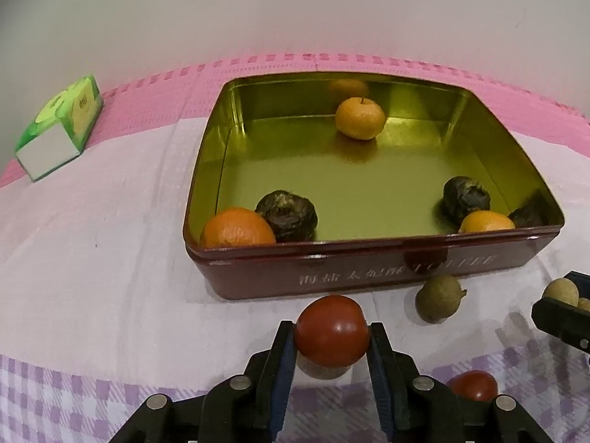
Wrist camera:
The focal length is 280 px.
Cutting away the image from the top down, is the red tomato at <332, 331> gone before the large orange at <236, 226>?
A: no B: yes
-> A: no
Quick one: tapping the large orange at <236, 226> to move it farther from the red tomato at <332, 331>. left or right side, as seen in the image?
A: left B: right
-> B: right
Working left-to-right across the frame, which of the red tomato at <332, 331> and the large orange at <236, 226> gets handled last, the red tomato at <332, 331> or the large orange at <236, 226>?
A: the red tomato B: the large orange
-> A: the red tomato
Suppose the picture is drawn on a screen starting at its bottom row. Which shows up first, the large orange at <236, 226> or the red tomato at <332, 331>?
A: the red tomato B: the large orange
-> A: the red tomato
